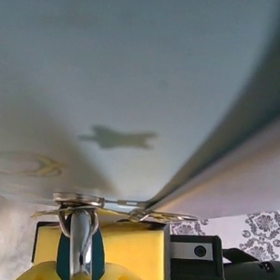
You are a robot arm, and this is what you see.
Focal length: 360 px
(1) Please estimate how far the point at (72, 263) lies from the padlock at (81, 244). Answer in centimeters.
Solution: 0.5 cm
(2) Please estimate how far the point at (69, 252) lies from the point at (224, 234). Answer in centimeters.
Solution: 65.3 cm
(3) Please estimate how far the point at (128, 248) lies from the point at (252, 216). Answer in centimeters.
Solution: 62.7 cm
(4) Please estimate how far the point at (20, 260) lies from the point at (96, 275). Answer in centimeters.
Solution: 25.3 cm
(5) Out of the padlock at (81, 244) and the point at (224, 234), which one is the farther away?
Solution: The point at (224, 234)
